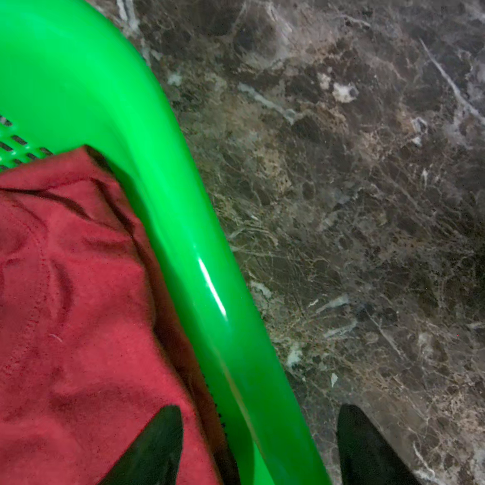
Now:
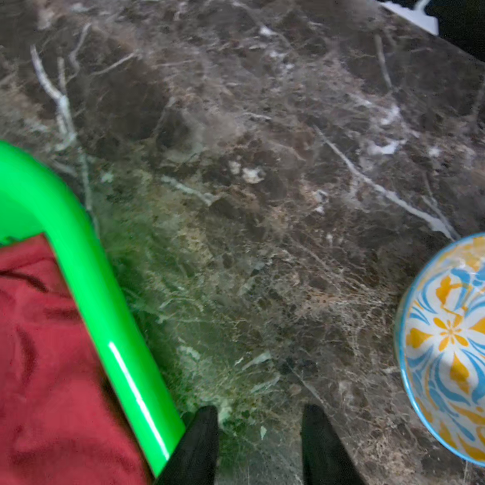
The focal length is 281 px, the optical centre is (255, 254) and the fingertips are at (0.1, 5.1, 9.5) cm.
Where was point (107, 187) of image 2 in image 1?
[174, 91]
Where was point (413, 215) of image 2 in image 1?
out of view
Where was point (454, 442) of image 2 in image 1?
out of view
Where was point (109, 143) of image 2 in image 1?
[178, 37]
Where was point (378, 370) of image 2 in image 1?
[462, 324]
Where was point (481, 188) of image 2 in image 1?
out of view
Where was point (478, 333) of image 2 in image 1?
out of view
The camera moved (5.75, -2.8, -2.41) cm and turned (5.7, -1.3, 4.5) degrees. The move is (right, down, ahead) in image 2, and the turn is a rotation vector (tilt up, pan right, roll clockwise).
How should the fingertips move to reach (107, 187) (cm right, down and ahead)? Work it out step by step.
Same point in image 1: (174, 91)
Lens distortion: small
With the camera's turn undone = (174, 91) rotated by (-5.7, 1.3, -4.5) degrees = (174, 133)
Disparity in x = 174 - 107 = 67 px
Pixels from centre = 174 - 255 = -81 px
Depth = (focal length × move right - pixels from centre × move ahead) / disparity = (281 × 5.75 - (-81) × (-2.41)) / 67 = (1615.75 - 195.21) / 67 = 1420.54 / 67 = 21.2 cm
Right of the camera ≈ -11.2 cm
Down from the camera ≈ -4.7 cm
From the fingertips = (right, down, depth) - fingertips = (-11.2, -4.7, 21.2) - (0.1, 5.1, 9.5) = (-11.3, -9.8, 11.7) cm
If I closed now, would that point be between the fingertips? no
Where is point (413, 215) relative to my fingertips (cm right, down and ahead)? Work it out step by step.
Same point in image 1: out of view, so can't triangulate
Estimated depth ≈ 21.5 cm
Right of the camera ≈ 12.2 cm
Down from the camera ≈ -2.8 cm
From the fingertips = (right, down, depth) - fingertips = (12.2, -2.8, 21.5) - (0.1, 5.1, 9.5) = (12.1, -7.9, 12.0) cm
If I closed now, would that point be between the fingertips? no
